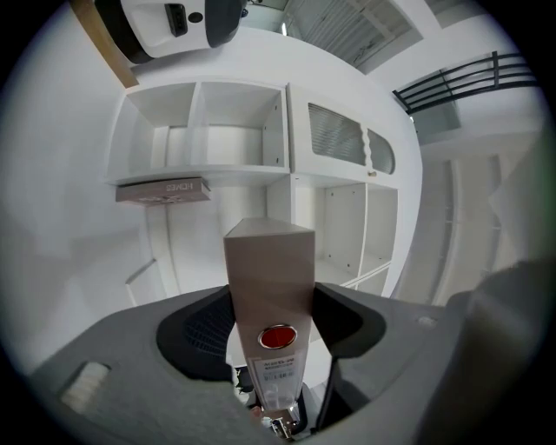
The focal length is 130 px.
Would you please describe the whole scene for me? A gripper with dark fingertips is holding up a box in front of a white shelving unit with open compartments and a cabinet with glass-like door panels. Another flat box rests on the shelving, and a white and black device is visible near the top left. The view is a wide, rounded fisheye image of a mostly white room.
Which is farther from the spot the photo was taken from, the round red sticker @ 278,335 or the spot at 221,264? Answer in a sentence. The spot at 221,264 is deeper.
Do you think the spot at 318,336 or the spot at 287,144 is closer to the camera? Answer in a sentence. The closer one is the spot at 287,144.
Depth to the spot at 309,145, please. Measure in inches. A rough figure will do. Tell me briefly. Roughly 13 inches.
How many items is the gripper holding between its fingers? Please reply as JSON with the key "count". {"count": 1}
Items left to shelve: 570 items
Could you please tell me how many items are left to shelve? There are 570 items left to shelve.
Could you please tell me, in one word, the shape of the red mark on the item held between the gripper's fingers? Oval
